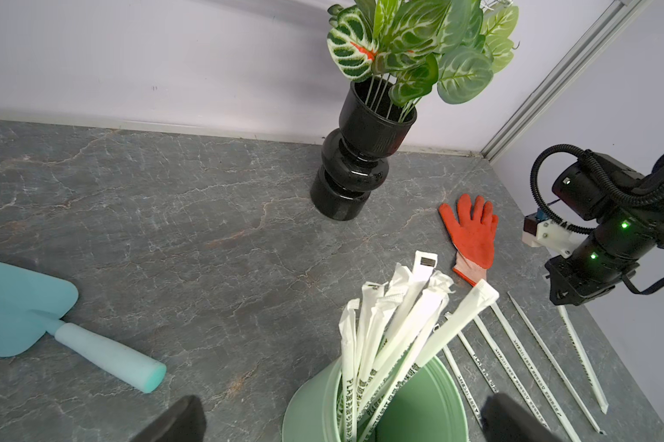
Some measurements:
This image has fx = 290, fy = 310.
(1) With x increasing rightward, is the step dx from the blue trowel near (x=9, y=310) to the image centre positive? Return JSON.
Solution: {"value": "yes"}
(2) Going straight to the blue trowel near (x=9, y=310) from the mint-green cup near (x=324, y=431), does the wrist move toward the image's right or left side? Return JSON.
Solution: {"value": "left"}
